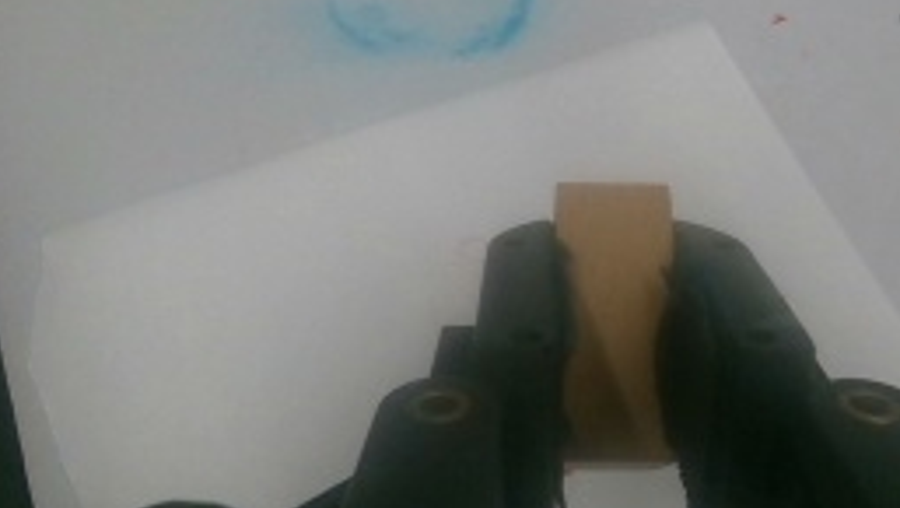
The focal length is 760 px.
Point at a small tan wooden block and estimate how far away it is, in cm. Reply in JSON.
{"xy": [614, 306], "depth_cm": 10.2}
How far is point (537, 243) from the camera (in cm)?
10.4
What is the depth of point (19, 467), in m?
0.133
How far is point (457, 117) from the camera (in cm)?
16.7
